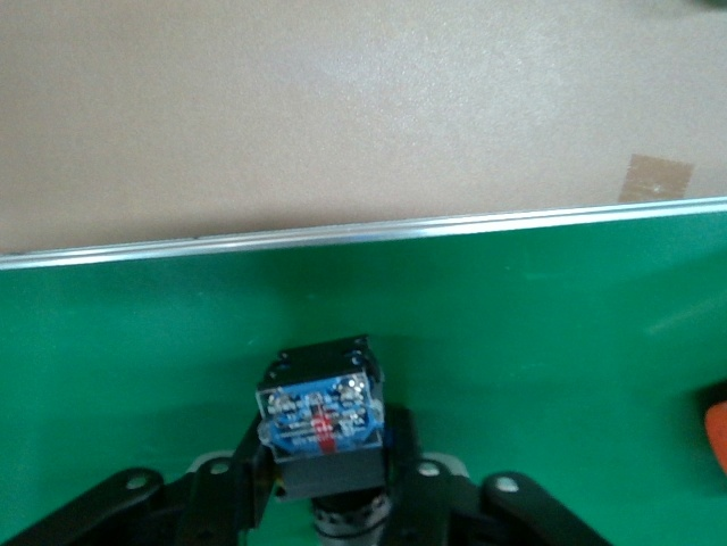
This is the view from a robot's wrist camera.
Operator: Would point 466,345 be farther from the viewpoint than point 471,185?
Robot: no
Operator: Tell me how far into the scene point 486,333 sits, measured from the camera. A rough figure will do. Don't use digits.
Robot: fifteen centimetres
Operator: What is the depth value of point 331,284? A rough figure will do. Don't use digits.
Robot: fourteen centimetres
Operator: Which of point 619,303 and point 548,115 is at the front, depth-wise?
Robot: point 619,303
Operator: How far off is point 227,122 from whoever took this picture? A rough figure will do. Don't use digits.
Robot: twenty centimetres
